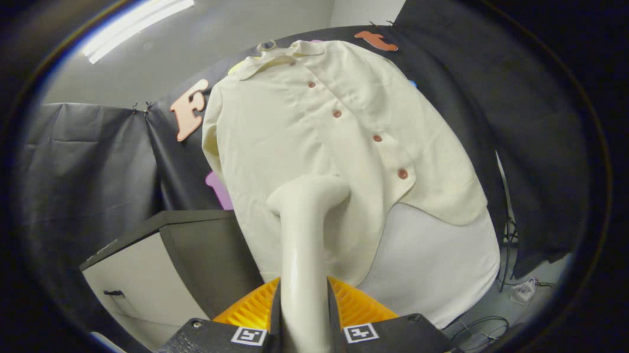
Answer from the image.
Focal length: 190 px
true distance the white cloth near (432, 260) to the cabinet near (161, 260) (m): 0.344
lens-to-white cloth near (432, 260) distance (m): 0.215
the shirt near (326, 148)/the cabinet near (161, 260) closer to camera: cabinet
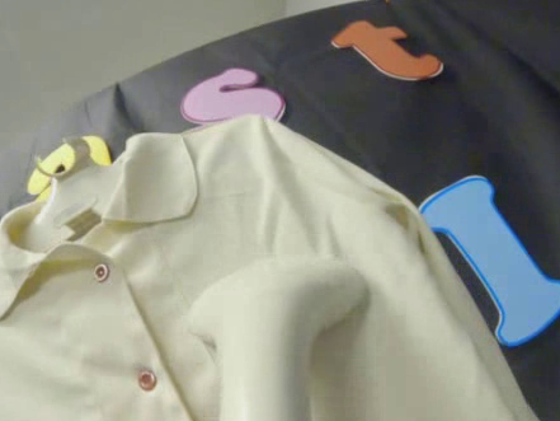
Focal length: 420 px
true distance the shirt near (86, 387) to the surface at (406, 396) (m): 0.214
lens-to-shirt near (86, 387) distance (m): 0.239
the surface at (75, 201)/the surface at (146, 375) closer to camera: surface at (146, 375)
